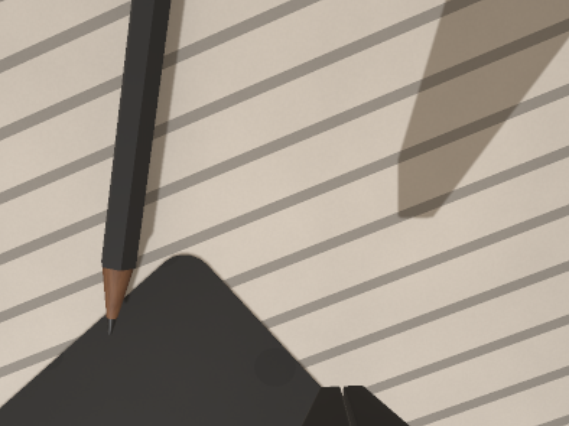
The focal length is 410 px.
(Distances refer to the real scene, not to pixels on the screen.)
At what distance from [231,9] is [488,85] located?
71 mm

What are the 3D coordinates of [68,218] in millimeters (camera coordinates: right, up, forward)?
(-61, -2, 119)

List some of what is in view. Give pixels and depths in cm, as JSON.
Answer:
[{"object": "pencil", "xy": [136, 122], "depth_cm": 10.5}]

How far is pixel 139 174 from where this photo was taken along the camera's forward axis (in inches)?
4.29

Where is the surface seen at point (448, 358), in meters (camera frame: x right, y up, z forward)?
(0.049, -0.044, 0.120)

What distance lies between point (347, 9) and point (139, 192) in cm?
7.2

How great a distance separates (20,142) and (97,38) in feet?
0.117

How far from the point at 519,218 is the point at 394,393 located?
6.3 centimetres

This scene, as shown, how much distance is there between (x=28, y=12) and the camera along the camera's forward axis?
0.112m

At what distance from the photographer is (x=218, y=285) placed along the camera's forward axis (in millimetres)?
120

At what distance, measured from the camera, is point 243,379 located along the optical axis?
12.3cm

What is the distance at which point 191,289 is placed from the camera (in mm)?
120

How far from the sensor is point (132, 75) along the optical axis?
0.341 feet

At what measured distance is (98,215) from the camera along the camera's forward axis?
0.390ft

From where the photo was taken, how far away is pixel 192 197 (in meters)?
0.117
